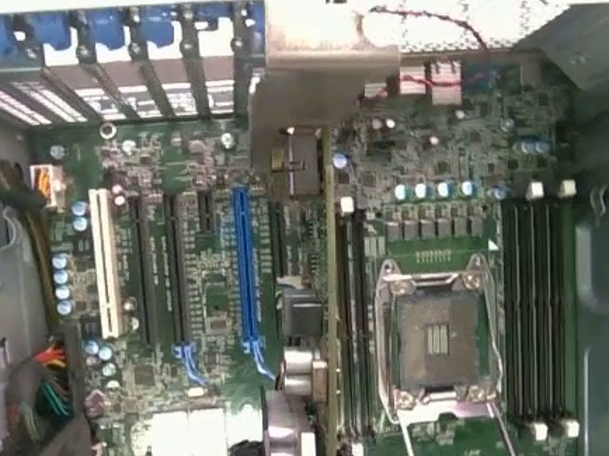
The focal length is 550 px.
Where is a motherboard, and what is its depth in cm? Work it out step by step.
Pixel: (177, 253)
Endpoints: (60, 313), (570, 297)
Size in the image = √((570 - 60)² + (313 - 297)²) = 510 px
Real size ≈ 31.1 cm
Distance = focal length × real size / size in the image = 550 × 31.1 / 510 = 33.5 cm
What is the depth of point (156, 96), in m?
0.271
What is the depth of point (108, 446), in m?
0.337
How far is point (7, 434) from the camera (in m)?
0.265
